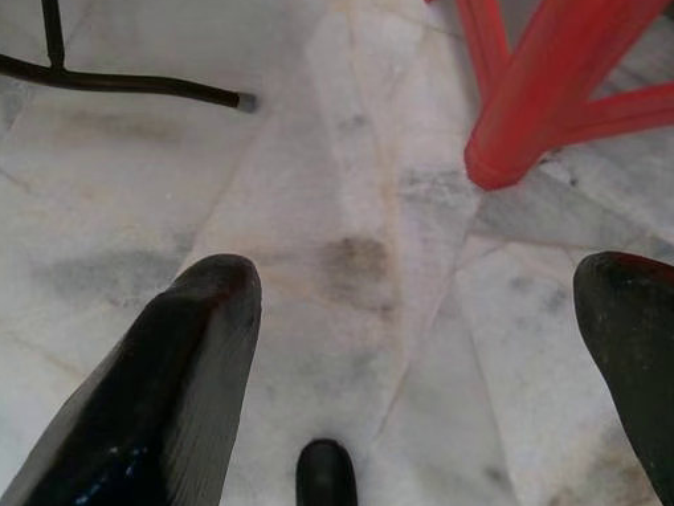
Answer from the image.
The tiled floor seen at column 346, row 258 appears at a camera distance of 0.702 meters.
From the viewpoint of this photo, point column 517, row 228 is 0.697 meters away.
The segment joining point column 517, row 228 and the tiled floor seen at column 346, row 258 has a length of 0.228 meters.
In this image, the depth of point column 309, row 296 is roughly 0.696 meters.
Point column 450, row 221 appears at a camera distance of 0.704 meters.
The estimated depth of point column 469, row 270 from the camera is 0.690 meters.
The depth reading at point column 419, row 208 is 0.709 meters.
